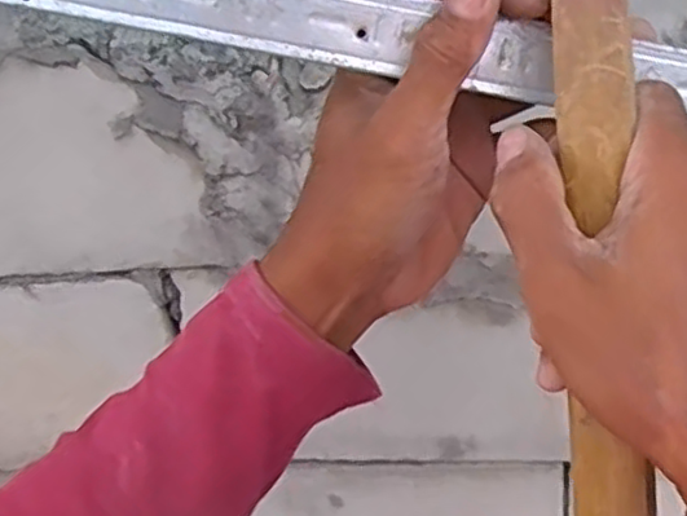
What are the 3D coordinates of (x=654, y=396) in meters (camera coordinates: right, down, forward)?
(0.090, 0.039, 0.239)

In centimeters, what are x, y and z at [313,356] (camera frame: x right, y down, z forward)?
(-1.1, 3.8, 33.2)

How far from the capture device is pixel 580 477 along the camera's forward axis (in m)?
0.297

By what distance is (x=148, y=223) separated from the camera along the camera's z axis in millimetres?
549

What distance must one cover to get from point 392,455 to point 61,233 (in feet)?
1.009

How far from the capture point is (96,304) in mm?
596

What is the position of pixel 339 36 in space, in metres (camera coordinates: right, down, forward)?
(-0.001, -0.082, 0.298)

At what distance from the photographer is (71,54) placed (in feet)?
1.540

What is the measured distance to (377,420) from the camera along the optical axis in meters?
0.645

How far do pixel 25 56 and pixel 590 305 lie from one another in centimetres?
36.6

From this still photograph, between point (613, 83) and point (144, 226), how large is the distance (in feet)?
1.185

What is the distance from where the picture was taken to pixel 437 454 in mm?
665

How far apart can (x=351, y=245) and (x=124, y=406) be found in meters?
0.118

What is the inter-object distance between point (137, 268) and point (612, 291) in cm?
39.6

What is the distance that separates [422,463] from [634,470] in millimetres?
397

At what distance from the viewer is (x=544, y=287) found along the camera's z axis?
10.15 inches

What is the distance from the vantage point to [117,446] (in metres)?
0.338

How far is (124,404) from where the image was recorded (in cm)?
34.5
